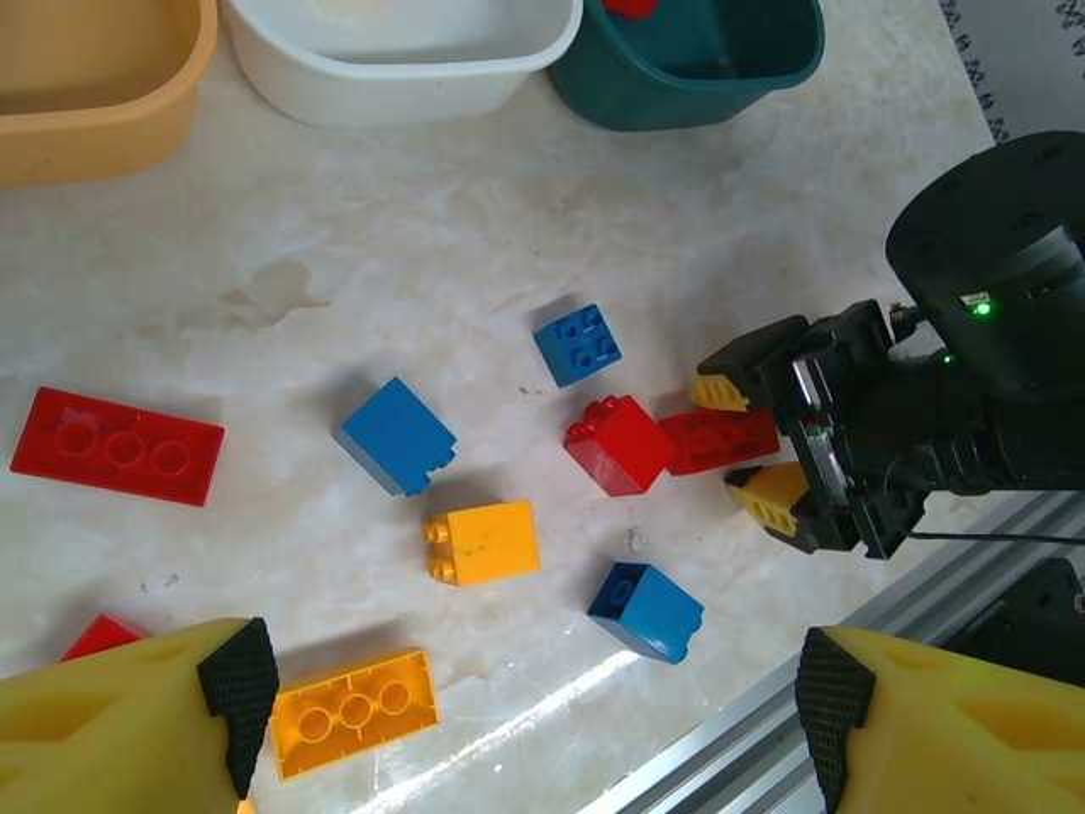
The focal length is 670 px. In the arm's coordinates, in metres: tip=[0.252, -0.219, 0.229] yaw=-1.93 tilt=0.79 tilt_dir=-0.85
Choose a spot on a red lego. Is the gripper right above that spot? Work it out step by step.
Red lego: pixel (723, 438)
Going straight down, the gripper lands at: (320, 591)
Error right in the picture ≈ 0.198 m
Error up in the picture ≈ 0.078 m
Picture right, in the arm's axes = (cos(yaw), sin(yaw)) = (cos(-1.93), sin(-1.93)) = (-0.352, -0.936)
Picture up, in the arm's axes = (-sin(yaw), cos(yaw)) = (0.936, -0.352)
Move = error right × picture right + error up × picture up = 0.198 × (-0.352, -0.936) + 0.078 × (0.936, -0.352) = (0.003, -0.213) m
New position = tip + move = (0.252, -0.219) + (0.003, -0.213) = (0.255, -0.432) m
Length of the move = √(0.003² + (-0.213)²) = 0.213 m
Lined up (within 0.02 m)? 0.213 ≥ 0.02, so no
